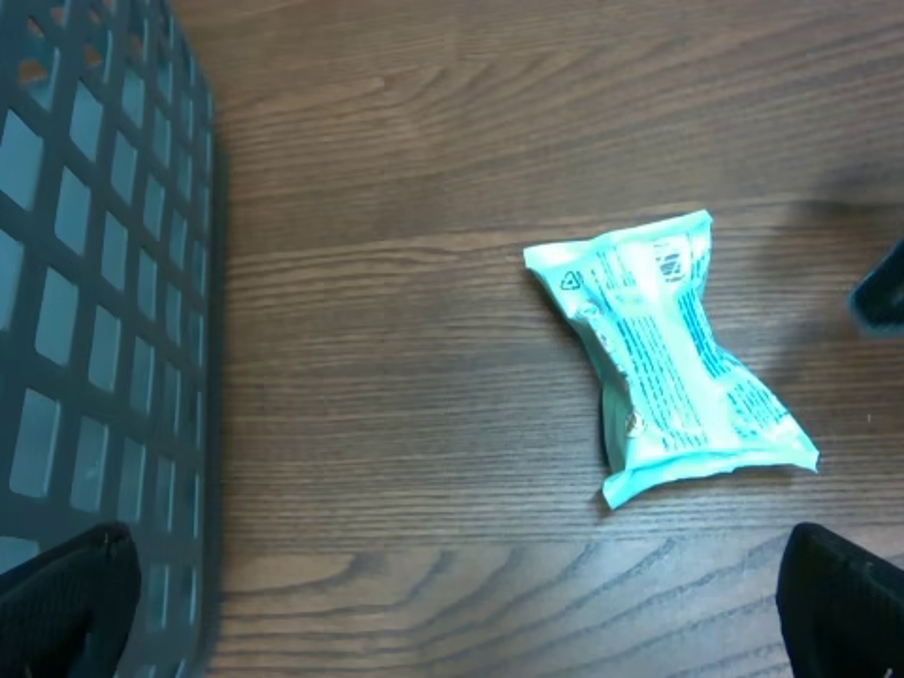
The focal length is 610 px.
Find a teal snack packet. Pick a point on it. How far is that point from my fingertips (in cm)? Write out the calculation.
Where the fingertips would meet: pixel (441, 557), depth ≈ 9.5 cm
Teal snack packet: pixel (697, 422), depth ≈ 23.5 cm
Ahead = object depth - fingertip depth = 23.5 - 9.5 = 14.0 cm
Right of the fingertips ≈ 9.7 cm
Down from the fingertips ≈ -0.2 cm
Straight-line distance = √(ahead² + right² + down²) = √(14.0² + 9.7² + (-0.2)²) = 17.0 cm
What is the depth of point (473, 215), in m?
0.331
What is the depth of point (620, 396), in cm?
25.1
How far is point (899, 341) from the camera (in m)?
0.270
